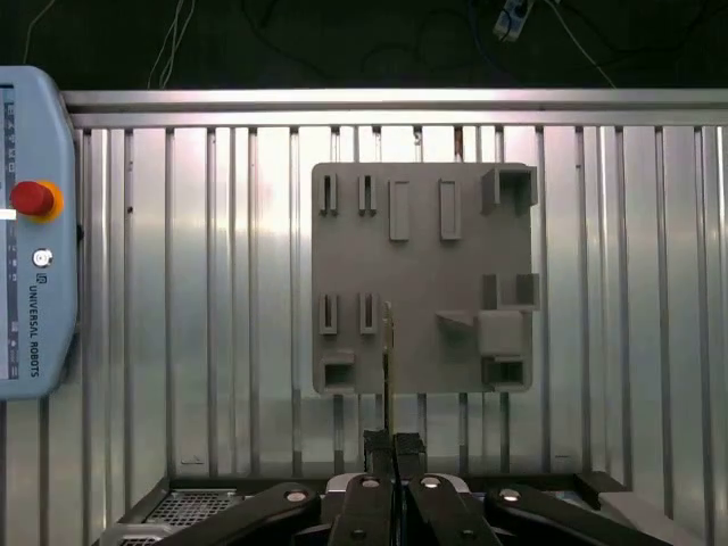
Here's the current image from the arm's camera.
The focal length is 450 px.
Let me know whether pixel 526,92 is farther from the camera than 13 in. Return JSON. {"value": true}
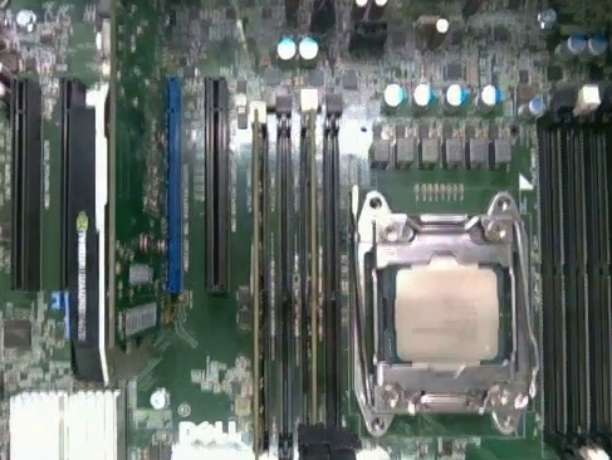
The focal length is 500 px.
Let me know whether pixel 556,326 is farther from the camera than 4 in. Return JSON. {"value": true}
